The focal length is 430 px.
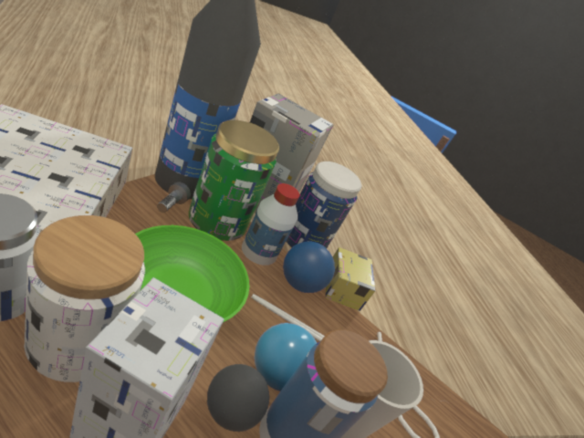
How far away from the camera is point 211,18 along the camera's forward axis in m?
0.489

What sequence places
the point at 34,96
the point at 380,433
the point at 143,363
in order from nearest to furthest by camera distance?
the point at 143,363 < the point at 380,433 < the point at 34,96

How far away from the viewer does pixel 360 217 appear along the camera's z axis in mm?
781

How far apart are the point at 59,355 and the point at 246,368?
157mm

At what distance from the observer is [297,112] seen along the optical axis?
60.8 cm

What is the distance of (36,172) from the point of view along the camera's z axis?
45.5cm

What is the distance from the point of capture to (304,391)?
0.334 meters

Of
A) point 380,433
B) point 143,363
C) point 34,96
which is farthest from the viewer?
point 34,96

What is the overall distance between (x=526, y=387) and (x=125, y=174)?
2.019ft

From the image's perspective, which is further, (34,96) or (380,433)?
(34,96)

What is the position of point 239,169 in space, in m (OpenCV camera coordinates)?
(-0.063, -0.059, 0.508)

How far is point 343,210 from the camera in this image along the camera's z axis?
0.584 meters

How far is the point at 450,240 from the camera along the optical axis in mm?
846

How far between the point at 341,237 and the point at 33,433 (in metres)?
0.498

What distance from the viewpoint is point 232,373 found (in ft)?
1.228

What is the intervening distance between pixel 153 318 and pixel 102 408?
71 millimetres

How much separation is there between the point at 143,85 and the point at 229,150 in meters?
0.459

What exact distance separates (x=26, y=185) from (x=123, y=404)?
0.279m

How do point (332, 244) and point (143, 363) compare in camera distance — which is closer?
point (143, 363)

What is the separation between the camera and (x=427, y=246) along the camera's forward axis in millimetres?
793

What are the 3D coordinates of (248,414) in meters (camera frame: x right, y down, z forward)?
(-0.037, 0.166, 0.361)

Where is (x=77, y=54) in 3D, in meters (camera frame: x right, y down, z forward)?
(-0.438, -0.337, 0.844)
